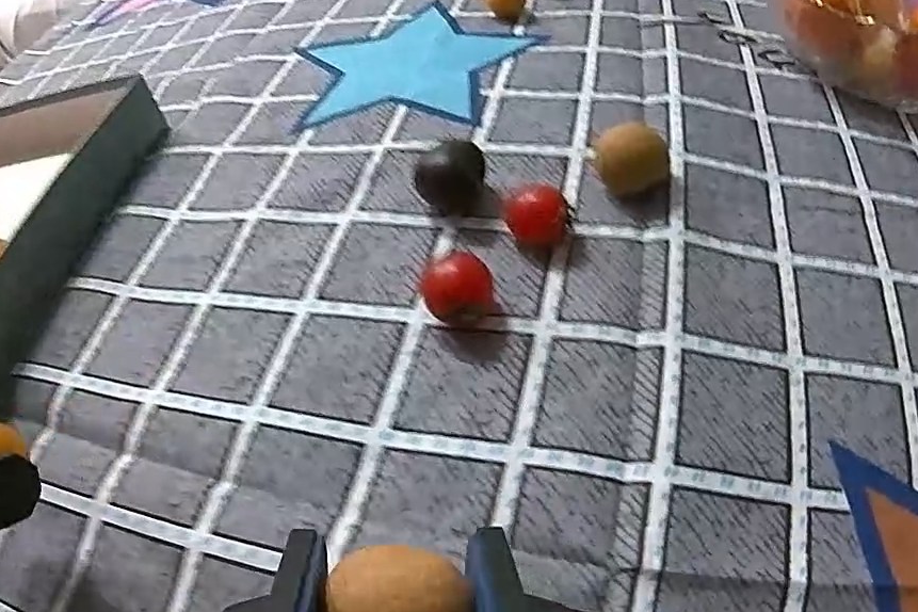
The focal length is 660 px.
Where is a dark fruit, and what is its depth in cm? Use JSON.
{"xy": [452, 170], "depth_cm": 21.3}
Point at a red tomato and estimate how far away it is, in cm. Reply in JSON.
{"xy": [459, 280], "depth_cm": 18.7}
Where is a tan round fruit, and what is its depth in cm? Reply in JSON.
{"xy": [393, 608], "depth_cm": 9.8}
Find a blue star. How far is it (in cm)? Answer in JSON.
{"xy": [422, 64], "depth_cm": 29.1}
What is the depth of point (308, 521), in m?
0.17
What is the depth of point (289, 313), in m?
0.22
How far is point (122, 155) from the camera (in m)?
0.28
